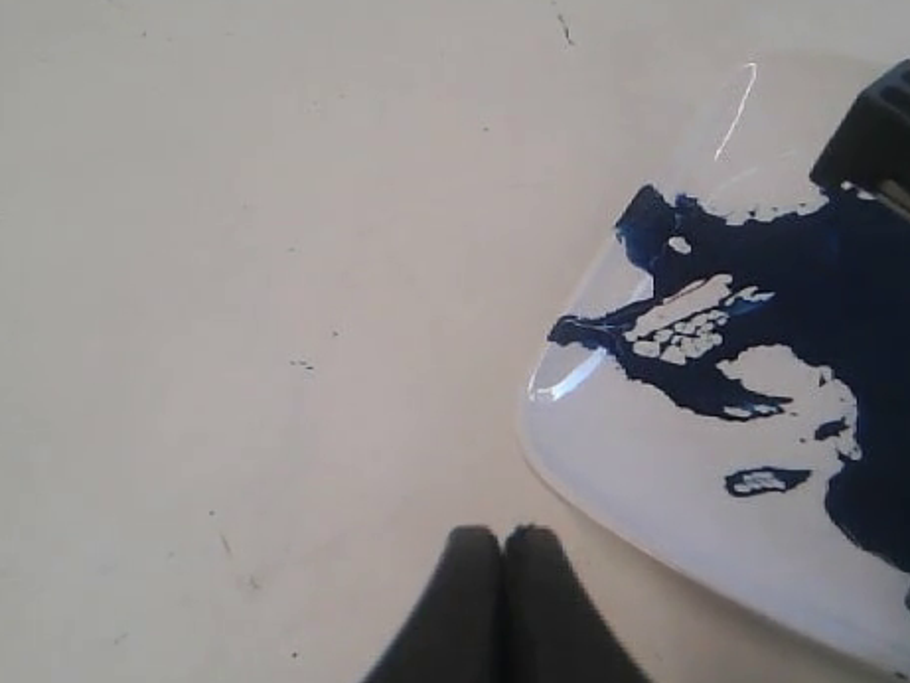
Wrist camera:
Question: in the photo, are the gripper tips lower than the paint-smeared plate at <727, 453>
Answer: yes

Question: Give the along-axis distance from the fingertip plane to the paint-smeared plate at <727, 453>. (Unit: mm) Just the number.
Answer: 148

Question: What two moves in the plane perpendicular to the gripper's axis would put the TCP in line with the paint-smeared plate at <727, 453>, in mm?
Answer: 66 to the right and 56 down

